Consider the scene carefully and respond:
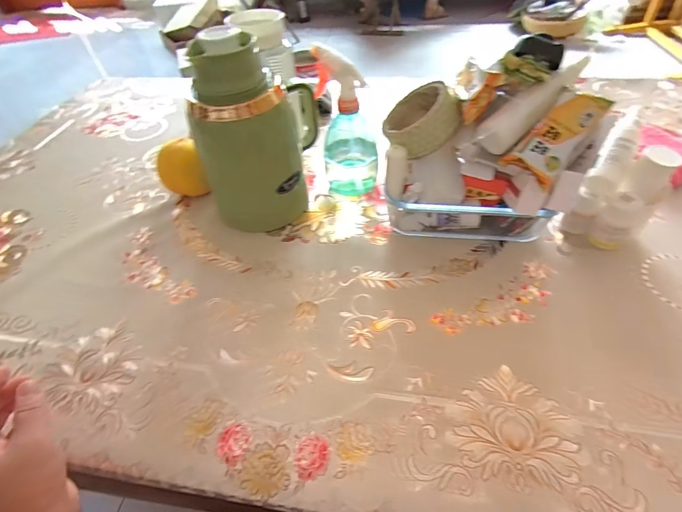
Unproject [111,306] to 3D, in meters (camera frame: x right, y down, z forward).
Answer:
(-0.277, 0.061, 0.434)

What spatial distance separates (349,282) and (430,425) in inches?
7.04

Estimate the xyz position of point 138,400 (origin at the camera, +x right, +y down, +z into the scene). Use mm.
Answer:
(-199, 142, 355)

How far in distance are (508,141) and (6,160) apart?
2.756 feet

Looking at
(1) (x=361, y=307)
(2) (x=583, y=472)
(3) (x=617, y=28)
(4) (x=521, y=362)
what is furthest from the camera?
(3) (x=617, y=28)

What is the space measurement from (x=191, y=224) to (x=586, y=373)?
50.5cm

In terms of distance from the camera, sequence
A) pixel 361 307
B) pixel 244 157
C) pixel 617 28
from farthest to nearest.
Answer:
pixel 617 28
pixel 244 157
pixel 361 307

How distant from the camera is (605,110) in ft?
1.104

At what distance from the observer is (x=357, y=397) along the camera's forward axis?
1.119 ft

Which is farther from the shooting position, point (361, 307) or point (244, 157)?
point (244, 157)

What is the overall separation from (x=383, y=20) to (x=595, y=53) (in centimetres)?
127.5

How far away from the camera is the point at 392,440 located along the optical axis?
31.5 centimetres

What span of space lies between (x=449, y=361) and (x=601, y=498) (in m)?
0.148

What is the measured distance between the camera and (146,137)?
690 millimetres

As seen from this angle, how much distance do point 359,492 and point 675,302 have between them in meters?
0.385

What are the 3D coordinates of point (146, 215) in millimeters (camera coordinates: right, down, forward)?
(-291, -61, 539)

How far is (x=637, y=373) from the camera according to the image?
13.32 inches

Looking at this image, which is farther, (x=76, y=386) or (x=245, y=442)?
(x=76, y=386)

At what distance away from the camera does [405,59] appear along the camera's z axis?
219.9cm

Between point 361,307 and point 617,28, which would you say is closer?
point 361,307

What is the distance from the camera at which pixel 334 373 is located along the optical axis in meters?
0.359

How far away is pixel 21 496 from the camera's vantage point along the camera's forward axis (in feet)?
0.822

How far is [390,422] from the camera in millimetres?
325
